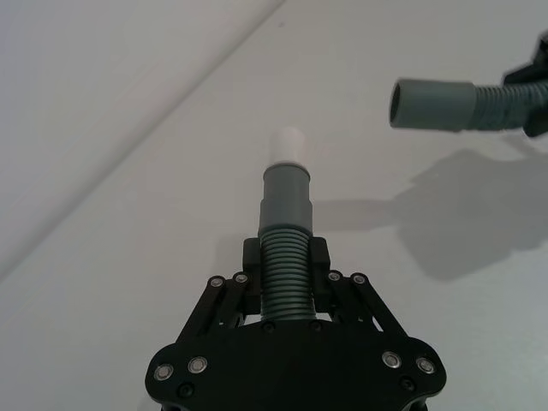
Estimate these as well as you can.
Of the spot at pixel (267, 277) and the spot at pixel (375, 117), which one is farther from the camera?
Of the pair the spot at pixel (375, 117) and the spot at pixel (267, 277), the one farther out is the spot at pixel (375, 117).
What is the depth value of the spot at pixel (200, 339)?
Seen from the camera, the spot at pixel (200, 339) lies at a depth of 9.9 centimeters.
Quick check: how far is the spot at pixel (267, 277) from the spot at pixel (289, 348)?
The segment joining the spot at pixel (267, 277) and the spot at pixel (289, 348) has a length of 4.4 centimeters.
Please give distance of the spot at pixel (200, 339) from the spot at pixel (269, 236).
The distance of the spot at pixel (200, 339) from the spot at pixel (269, 236) is about 5.7 centimeters.
